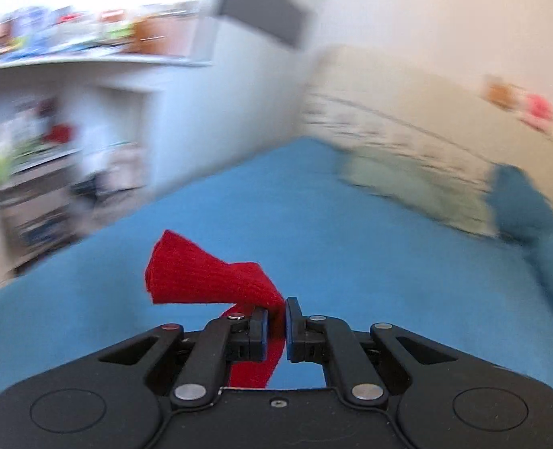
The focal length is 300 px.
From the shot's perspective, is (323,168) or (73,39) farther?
(323,168)

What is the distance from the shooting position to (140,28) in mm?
651

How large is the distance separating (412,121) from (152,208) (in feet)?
4.134

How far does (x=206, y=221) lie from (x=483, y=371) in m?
0.554

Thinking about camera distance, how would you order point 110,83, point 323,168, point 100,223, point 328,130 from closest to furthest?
point 110,83 → point 100,223 → point 323,168 → point 328,130

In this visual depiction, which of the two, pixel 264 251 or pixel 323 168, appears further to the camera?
pixel 323 168

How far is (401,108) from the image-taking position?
130.2 cm

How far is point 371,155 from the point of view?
1147 millimetres

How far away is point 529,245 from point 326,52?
1.372m

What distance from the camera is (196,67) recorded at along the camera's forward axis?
0.774 m

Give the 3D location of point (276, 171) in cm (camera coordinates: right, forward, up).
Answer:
(0.1, 94.6, 17.0)

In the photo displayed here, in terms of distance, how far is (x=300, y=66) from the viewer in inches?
58.38

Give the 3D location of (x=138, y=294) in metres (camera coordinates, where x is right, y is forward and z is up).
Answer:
(-0.189, 0.372, -0.093)

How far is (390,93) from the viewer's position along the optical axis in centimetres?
130.5

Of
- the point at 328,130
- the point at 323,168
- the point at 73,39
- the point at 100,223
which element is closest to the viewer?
the point at 73,39

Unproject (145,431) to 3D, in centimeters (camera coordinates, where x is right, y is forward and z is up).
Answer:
(-2.6, 4.4, -4.0)

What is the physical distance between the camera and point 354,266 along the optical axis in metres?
0.588

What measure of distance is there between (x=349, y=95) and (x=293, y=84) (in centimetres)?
32.3

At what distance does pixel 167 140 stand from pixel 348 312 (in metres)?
0.668

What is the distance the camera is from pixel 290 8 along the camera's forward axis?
3.633 feet

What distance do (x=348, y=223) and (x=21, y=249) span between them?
984mm

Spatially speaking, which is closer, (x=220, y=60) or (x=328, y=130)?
(x=220, y=60)

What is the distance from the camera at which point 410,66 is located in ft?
4.038
